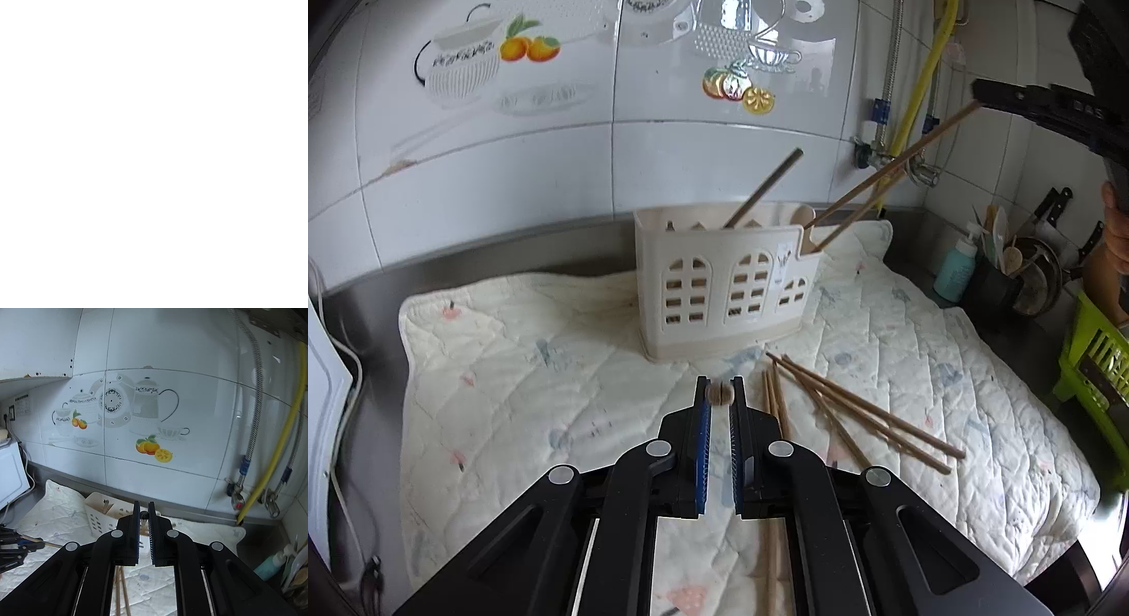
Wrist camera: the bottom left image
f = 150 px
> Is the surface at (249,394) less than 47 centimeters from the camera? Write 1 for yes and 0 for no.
1
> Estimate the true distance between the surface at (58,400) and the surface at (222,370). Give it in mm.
approx 493 millimeters
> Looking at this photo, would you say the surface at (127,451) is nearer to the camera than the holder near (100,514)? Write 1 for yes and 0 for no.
0
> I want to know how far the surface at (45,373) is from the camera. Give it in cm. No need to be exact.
It's roughly 24 centimeters from the lens.
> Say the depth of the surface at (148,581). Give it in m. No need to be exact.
The depth is 0.28 meters.
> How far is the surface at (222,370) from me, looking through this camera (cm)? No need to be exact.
Maybe 26 centimeters.
